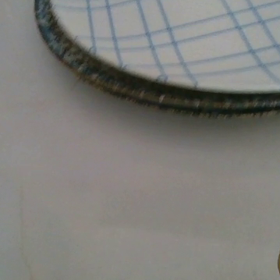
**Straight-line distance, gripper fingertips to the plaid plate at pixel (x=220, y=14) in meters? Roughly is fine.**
0.15 metres

